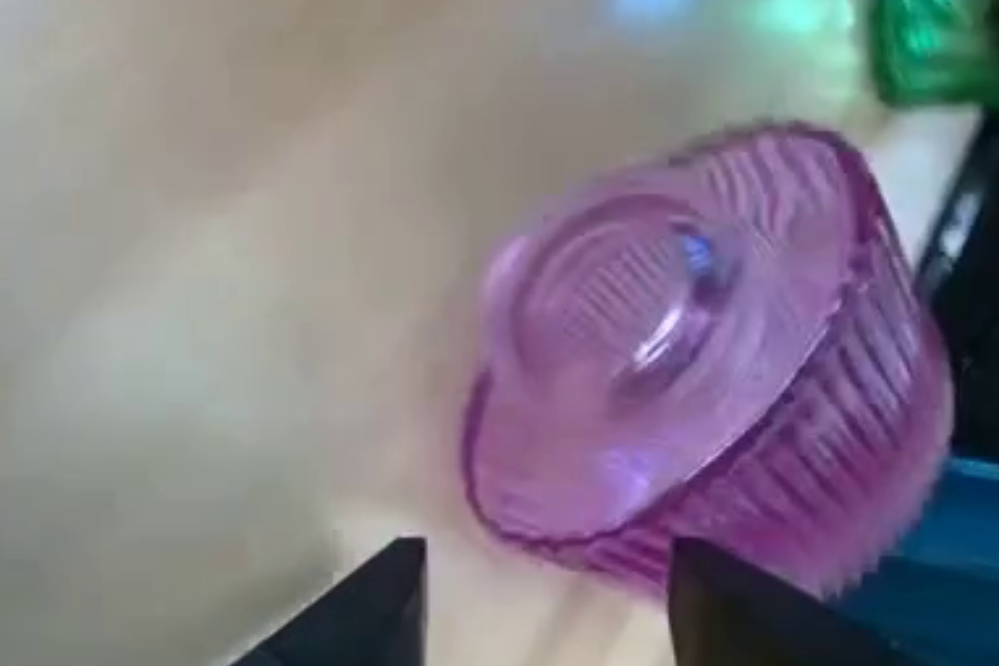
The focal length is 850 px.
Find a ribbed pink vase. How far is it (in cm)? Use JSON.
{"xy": [711, 399], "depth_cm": 11.7}
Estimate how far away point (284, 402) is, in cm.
9.6
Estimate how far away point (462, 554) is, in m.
0.127
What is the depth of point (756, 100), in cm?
18.2
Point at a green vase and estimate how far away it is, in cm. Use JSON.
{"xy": [940, 64], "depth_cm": 24.2}
